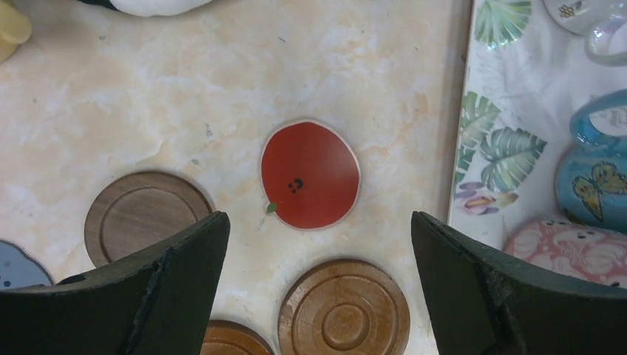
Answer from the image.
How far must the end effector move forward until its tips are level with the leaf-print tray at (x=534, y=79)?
16.6 centimetres
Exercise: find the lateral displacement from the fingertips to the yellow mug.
left: 19.2 centimetres
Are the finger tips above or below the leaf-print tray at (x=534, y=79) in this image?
below
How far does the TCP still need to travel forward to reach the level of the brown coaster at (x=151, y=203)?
5.4 centimetres
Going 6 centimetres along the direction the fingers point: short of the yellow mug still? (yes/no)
yes
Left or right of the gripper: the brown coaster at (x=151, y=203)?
left
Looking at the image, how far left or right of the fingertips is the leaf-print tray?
right: 19.1 centimetres
